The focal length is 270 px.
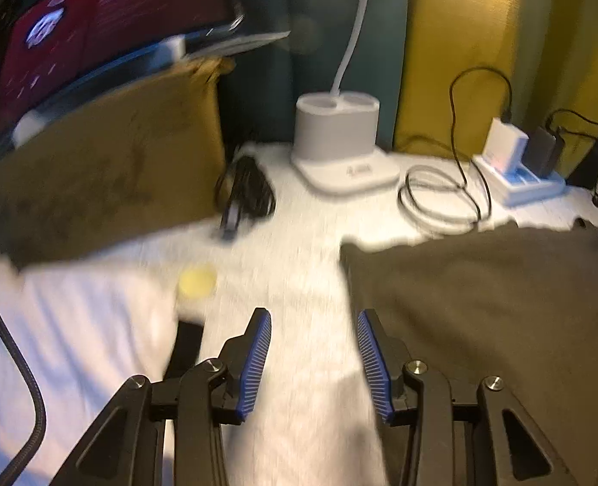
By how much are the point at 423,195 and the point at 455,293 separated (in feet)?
0.41

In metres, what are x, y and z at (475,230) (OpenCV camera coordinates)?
(0.146, -0.011, 0.185)

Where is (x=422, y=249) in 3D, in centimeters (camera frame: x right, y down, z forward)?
(9.1, 0.4, 18.2)

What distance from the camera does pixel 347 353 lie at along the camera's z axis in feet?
0.47

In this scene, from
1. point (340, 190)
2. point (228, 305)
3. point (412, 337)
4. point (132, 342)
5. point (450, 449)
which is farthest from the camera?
point (340, 190)

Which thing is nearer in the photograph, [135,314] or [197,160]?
[135,314]

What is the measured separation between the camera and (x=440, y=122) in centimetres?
26.3

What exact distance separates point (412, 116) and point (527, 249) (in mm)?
200

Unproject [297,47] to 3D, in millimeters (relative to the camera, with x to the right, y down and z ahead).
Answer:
(-5, -195, 211)

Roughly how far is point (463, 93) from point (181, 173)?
295mm

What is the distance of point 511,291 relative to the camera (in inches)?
5.70

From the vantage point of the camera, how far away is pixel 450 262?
17.0cm

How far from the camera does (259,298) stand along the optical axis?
0.561 ft

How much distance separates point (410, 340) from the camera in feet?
0.45

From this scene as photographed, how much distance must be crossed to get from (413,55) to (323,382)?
30.3 cm

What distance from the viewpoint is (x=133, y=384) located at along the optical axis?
6.5 cm

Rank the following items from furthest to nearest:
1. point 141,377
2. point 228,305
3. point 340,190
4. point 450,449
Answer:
1. point 340,190
2. point 228,305
3. point 141,377
4. point 450,449

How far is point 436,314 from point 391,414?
0.10 m

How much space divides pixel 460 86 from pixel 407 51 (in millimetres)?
70

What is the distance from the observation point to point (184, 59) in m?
0.14

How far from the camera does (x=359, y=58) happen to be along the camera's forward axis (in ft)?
0.70

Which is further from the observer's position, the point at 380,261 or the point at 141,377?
the point at 380,261
